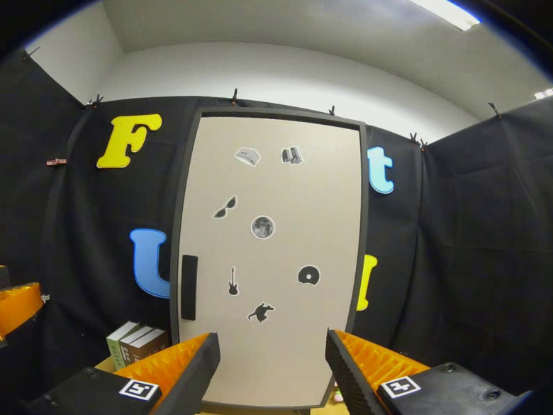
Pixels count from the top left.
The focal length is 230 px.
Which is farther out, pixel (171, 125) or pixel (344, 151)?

Pixel (171, 125).

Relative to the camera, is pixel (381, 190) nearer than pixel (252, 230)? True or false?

False.

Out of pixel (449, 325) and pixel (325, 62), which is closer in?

Pixel (449, 325).

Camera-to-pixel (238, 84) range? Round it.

Approx. 106 cm.

